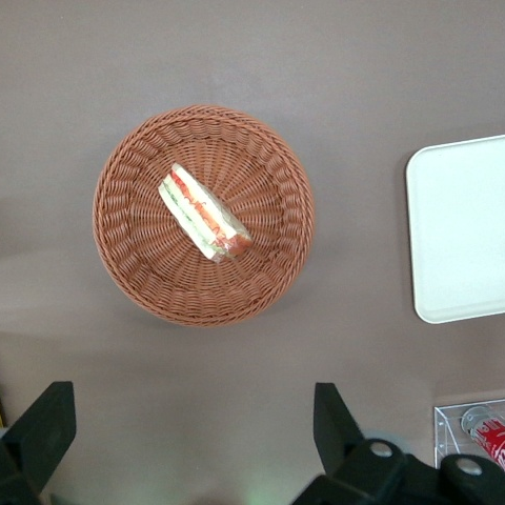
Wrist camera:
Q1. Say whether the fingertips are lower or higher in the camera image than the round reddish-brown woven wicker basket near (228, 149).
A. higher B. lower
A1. B

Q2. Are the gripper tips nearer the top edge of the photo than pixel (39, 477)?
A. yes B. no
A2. A

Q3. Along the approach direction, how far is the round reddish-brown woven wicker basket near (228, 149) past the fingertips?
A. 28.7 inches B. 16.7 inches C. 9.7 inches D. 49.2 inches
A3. B

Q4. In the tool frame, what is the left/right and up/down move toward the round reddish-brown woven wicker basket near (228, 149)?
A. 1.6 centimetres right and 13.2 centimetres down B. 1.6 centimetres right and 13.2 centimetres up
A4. B

